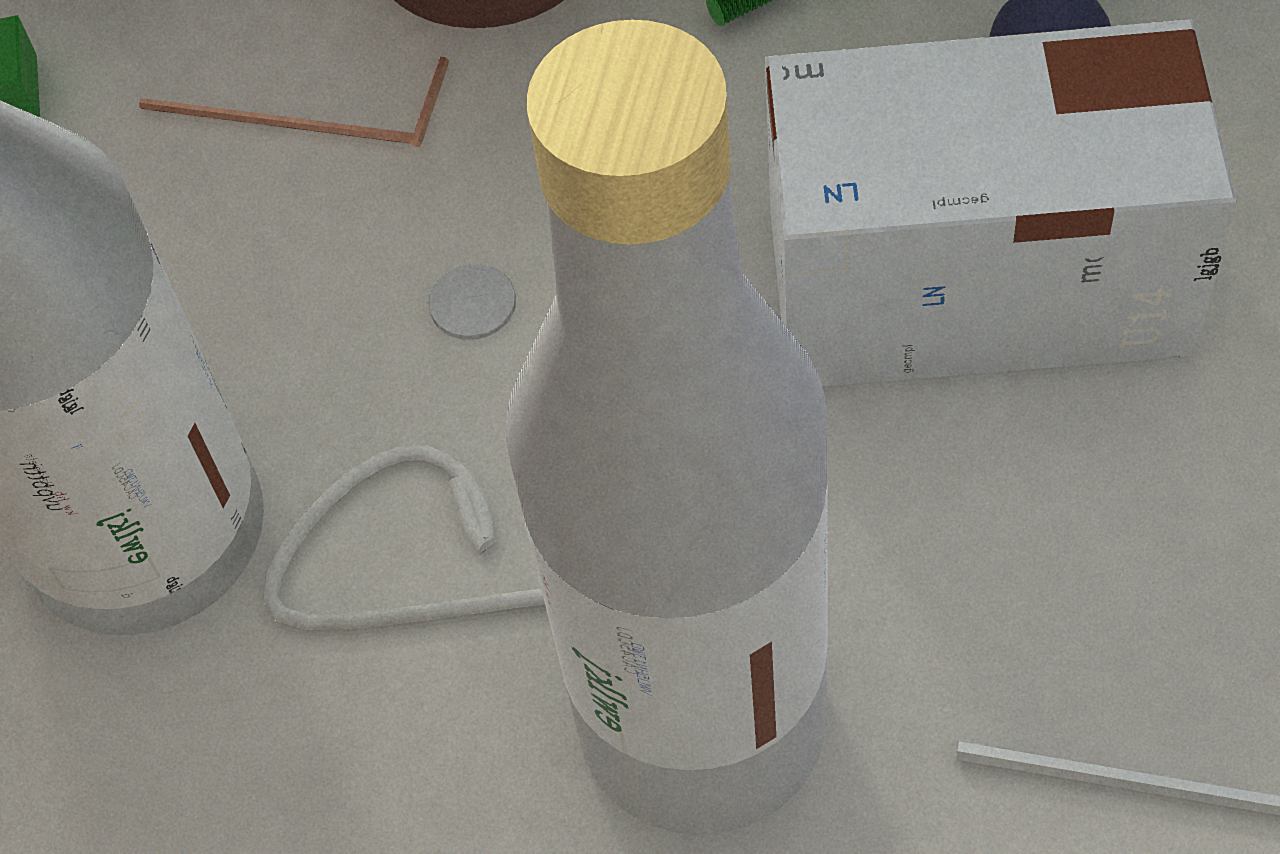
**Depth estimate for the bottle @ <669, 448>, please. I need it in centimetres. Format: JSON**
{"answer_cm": 37.0}

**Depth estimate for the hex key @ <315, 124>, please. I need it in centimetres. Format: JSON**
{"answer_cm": 62.0}

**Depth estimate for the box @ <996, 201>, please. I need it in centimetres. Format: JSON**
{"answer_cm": 50.9}

